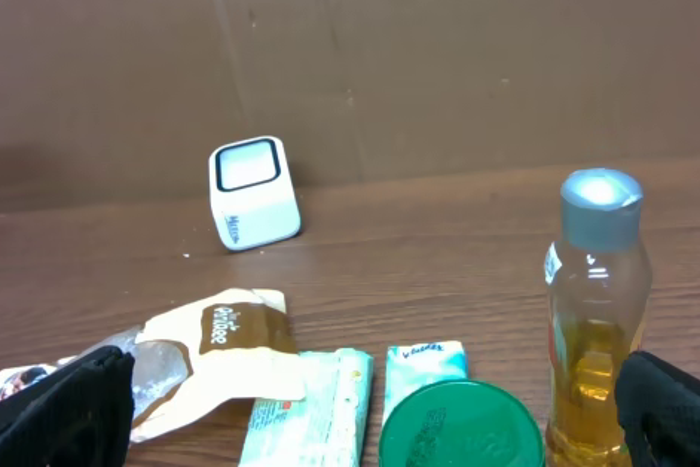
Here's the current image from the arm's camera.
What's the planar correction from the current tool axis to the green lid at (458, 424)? right: 29 mm, then down: 95 mm
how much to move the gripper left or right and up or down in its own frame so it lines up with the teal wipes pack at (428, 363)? right: 25 mm, then down: 150 mm
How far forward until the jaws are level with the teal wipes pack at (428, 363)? 160 mm
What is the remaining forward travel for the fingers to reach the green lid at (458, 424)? 68 mm
